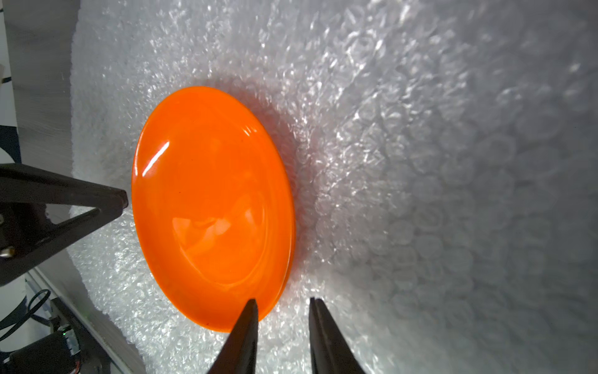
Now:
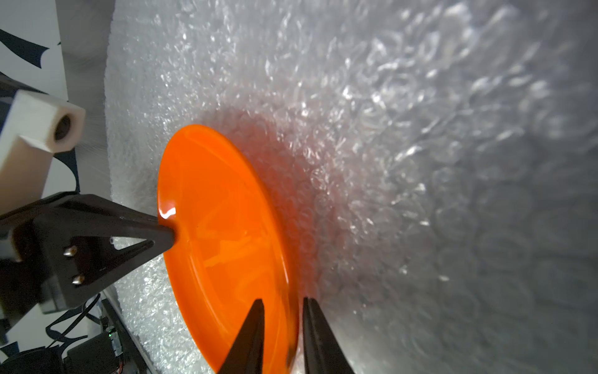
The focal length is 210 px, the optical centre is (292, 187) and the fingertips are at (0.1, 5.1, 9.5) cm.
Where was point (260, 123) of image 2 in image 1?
[250, 86]
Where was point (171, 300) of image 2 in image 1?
[145, 272]
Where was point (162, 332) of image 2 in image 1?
[136, 305]
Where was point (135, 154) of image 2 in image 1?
[106, 124]
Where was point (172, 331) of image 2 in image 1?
[146, 303]
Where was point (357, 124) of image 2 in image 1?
[333, 78]
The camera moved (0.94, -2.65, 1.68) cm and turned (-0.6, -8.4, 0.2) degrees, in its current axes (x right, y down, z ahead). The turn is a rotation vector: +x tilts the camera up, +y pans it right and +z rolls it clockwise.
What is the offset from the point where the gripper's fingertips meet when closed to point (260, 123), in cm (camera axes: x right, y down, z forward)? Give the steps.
Match in image 1: (250, 86)
Lens distortion: small, but non-square pixels can throw off triangulation
Depth by eye ≈ 11.6 cm
Right of the camera ≈ -1.8 cm
Down from the camera ≈ -3.3 cm
Offset = (right, down, depth) − fingertips = (-1.8, -3.3, 11.6) − (0.1, 5.1, 9.5) = (-1.9, -8.4, 2.1) cm
Between the fingers? no
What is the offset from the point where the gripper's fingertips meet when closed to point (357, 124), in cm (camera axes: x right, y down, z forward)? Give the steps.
Match in image 1: (333, 78)
Lens distortion: small, but non-square pixels can throw off triangulation
Depth by eye ≈ 8.3 cm
Right of the camera ≈ 2.6 cm
Down from the camera ≈ -2.3 cm
Offset = (right, down, depth) − fingertips = (2.6, -2.3, 8.3) − (0.1, 5.1, 9.5) = (2.5, -7.4, -1.2) cm
Between the fingers? no
